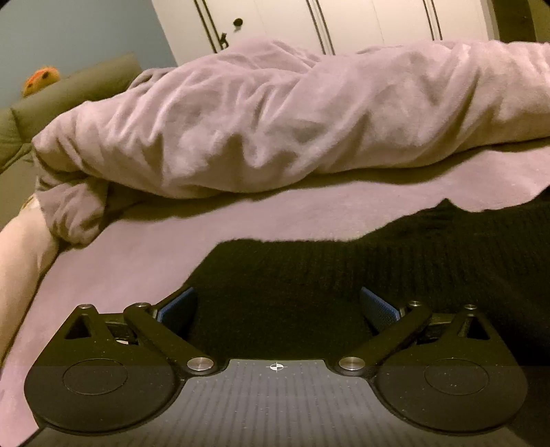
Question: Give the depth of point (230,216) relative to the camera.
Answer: About 304 mm.

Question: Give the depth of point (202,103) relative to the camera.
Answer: About 293 mm.

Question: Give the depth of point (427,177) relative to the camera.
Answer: About 247 mm.

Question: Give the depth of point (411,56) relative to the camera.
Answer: About 228 mm.

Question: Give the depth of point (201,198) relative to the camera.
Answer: About 353 mm.

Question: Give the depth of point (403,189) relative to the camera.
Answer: About 242 mm.

